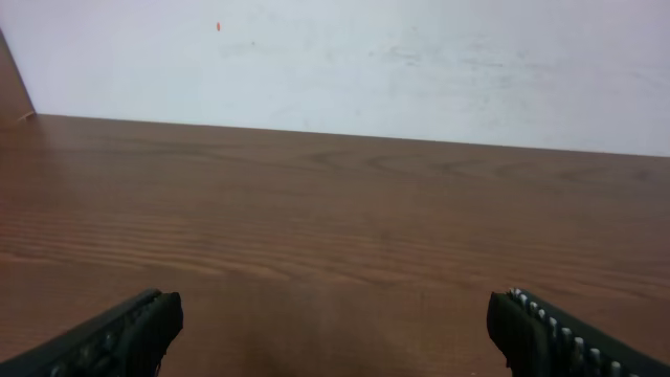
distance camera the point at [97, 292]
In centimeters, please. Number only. 29.0
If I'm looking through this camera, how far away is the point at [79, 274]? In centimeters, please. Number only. 30.5
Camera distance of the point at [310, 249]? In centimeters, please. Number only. 35.5
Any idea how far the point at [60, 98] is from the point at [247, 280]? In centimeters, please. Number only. 54.7
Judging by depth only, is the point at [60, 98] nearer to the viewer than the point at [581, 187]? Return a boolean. false
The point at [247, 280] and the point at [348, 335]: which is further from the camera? point at [247, 280]
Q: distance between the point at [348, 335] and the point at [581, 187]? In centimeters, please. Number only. 44.9
